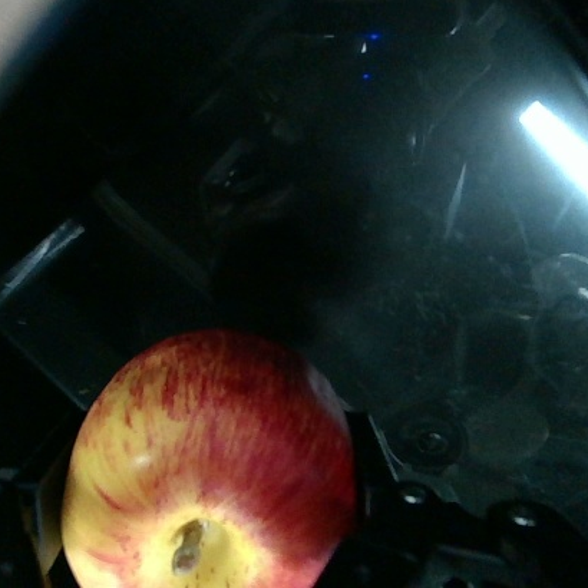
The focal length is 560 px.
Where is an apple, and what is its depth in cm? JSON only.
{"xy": [214, 466], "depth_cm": 11.2}
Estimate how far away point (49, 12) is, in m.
0.173
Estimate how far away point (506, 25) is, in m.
0.147
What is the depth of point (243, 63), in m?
0.166
